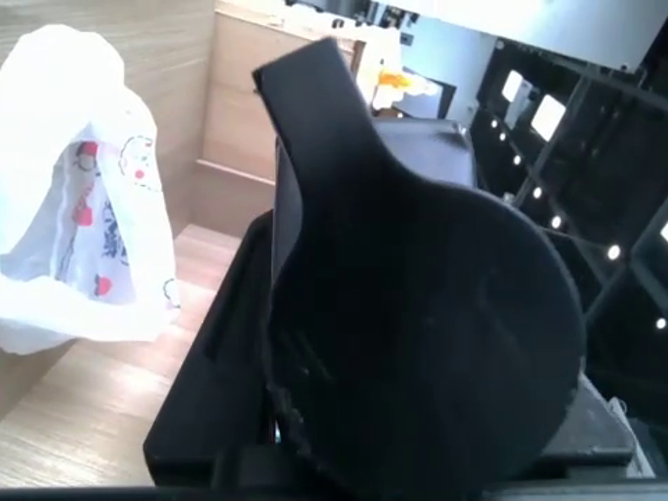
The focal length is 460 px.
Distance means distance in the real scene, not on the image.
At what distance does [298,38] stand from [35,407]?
67.4 cm

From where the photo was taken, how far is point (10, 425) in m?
0.480

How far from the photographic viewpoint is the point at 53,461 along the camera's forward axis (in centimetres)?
45.6

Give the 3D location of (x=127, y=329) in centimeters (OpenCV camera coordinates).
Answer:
(-24.2, 9.2, 52.1)

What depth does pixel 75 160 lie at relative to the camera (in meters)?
0.475

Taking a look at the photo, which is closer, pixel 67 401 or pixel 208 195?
pixel 67 401

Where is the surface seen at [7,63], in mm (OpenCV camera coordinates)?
(-263, -151, 351)

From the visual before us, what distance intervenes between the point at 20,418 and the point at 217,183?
20.54 inches

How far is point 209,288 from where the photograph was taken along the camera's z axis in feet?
2.507

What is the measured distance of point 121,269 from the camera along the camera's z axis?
0.547 metres

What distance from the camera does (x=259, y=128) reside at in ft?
2.783

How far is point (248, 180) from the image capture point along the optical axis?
871 millimetres

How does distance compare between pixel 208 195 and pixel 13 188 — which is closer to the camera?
pixel 13 188

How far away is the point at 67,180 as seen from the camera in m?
0.475

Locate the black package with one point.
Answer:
(411, 306)

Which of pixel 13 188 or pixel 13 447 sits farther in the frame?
pixel 13 447

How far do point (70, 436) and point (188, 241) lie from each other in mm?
447

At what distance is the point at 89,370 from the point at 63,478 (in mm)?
148
